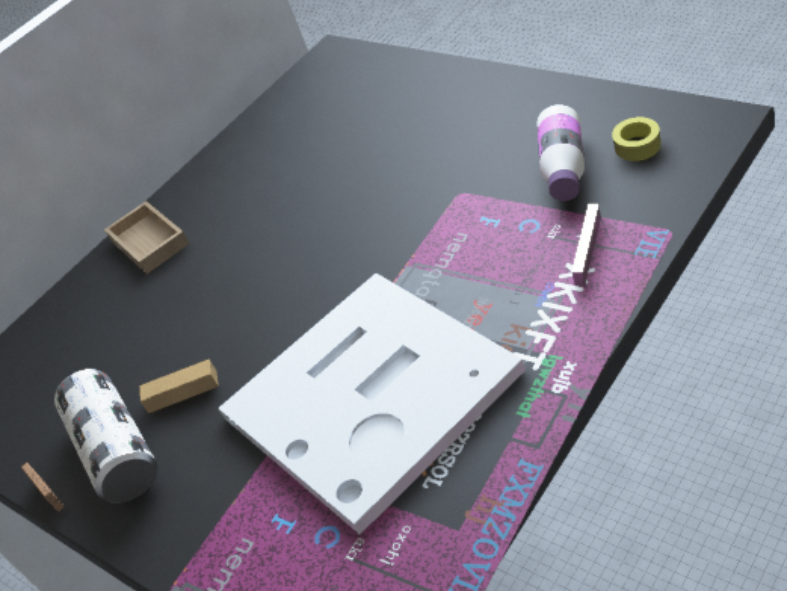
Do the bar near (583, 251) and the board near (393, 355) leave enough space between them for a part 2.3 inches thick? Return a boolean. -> true
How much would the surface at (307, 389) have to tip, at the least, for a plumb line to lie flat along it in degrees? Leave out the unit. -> 90
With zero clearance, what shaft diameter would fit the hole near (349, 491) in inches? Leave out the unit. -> 0.9
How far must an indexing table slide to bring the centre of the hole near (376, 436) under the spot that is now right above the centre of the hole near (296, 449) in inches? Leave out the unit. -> 2.7
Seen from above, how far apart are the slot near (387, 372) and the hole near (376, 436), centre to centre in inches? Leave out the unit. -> 2.7
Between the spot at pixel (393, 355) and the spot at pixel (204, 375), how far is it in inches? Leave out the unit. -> 7.1
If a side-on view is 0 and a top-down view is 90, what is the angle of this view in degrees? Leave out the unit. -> 43
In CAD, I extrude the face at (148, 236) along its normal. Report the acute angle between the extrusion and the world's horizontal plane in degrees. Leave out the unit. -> 90
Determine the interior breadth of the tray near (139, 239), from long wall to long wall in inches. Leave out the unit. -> 1.9
